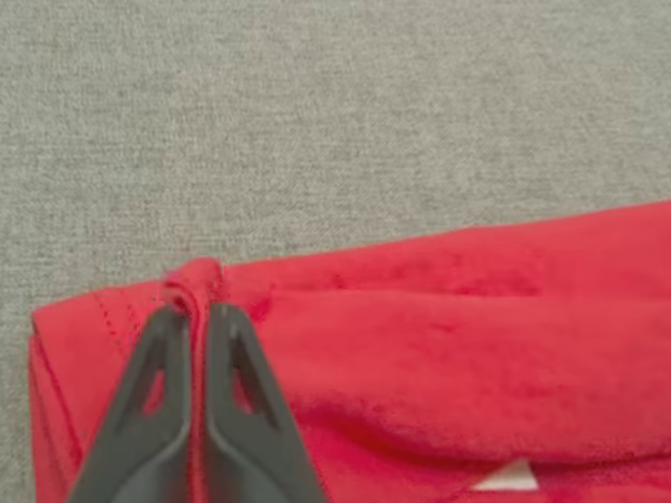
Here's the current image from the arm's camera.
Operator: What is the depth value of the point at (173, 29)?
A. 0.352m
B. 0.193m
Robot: B
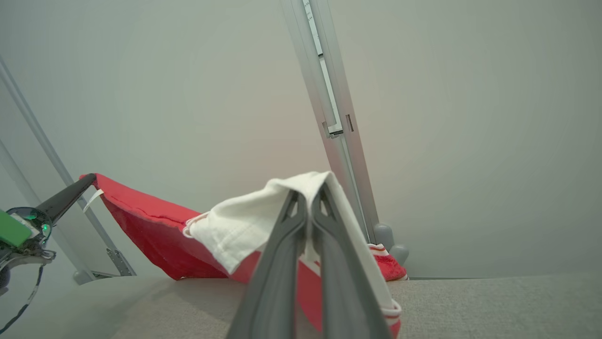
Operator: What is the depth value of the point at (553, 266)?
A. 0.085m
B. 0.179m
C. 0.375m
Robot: C
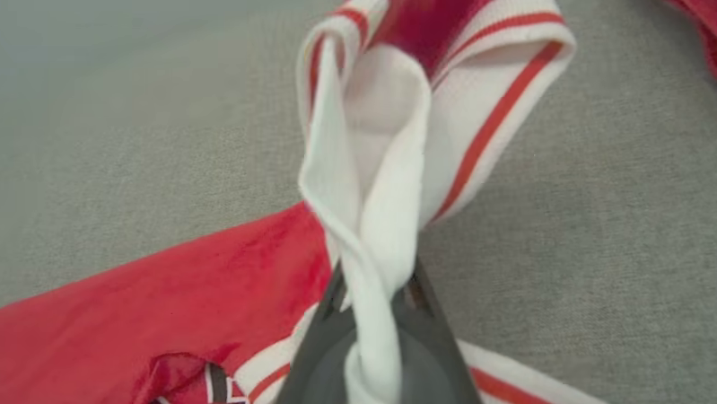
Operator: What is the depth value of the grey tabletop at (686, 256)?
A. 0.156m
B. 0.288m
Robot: A
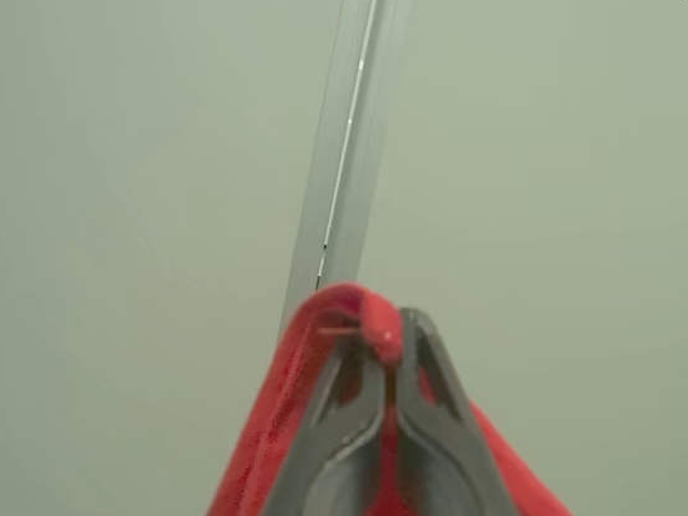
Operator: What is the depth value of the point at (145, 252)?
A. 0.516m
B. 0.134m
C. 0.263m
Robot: A
